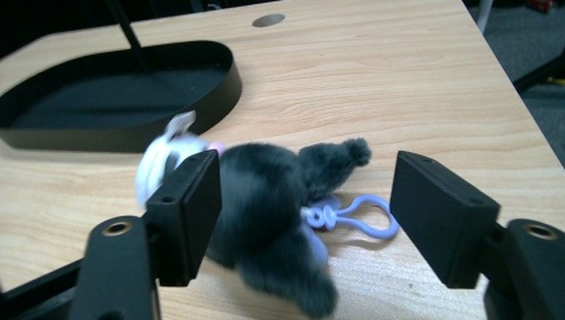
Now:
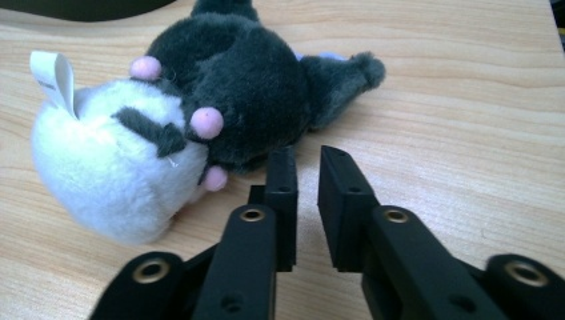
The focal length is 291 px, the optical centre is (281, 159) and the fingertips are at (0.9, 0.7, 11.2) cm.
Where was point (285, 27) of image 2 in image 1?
[298, 133]
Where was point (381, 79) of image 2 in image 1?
[369, 157]
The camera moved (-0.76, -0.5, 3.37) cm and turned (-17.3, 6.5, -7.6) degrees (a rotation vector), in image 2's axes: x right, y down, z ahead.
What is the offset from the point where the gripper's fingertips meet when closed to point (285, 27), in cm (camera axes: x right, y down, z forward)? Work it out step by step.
Match in image 1: (298, 133)
Lens distortion: small, but the point shifts too little to triangulate reliably
Estimated depth ≈ 18.0 cm
Right of the camera = (x - centre x) · depth / focal length = (285 - 281) · 18.0 / 291 = 0.2 cm
Down from the camera = (y - centre y) · depth / focal length = (27 - 159) · 18.0 / 291 = -8.2 cm
Offset = (right, down, depth) - fingertips = (0.2, -8.2, 18.0) - (0.9, 0.7, 11.2) = (-0.7, -8.9, 6.8) cm
Between the fingers? no
